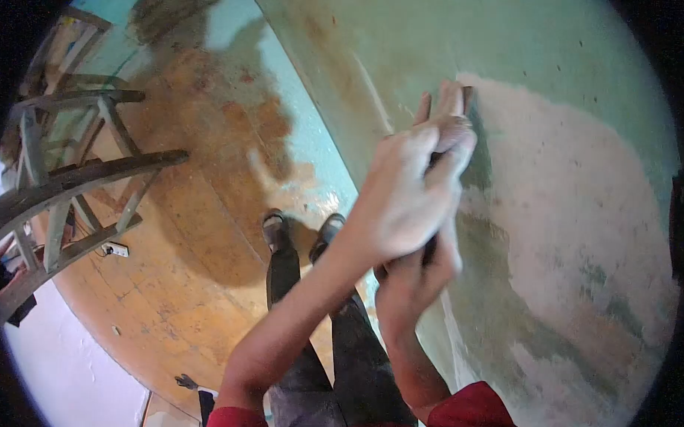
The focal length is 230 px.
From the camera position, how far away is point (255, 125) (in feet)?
2.935

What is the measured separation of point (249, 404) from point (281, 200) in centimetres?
88.6

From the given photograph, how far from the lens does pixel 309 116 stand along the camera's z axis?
93.1cm

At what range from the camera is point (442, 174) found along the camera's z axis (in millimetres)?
145

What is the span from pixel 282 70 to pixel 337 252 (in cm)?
98.2

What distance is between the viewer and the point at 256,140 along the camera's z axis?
91.3cm

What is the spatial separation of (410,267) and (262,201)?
3.010 feet

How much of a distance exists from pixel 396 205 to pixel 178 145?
1.080 metres

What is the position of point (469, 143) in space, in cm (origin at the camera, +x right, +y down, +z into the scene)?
(9.9, -5.6, 15.2)

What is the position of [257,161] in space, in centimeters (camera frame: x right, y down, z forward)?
(-37.1, -23.2, 94.5)

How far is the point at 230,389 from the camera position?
188 millimetres

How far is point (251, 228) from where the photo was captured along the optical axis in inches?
39.81

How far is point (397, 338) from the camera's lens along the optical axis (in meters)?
0.190

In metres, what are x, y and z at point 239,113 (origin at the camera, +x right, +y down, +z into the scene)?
(-0.442, -0.444, 0.856)

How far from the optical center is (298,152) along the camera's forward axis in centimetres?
97.8

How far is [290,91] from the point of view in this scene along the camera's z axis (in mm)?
883

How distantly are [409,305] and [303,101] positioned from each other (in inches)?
37.67
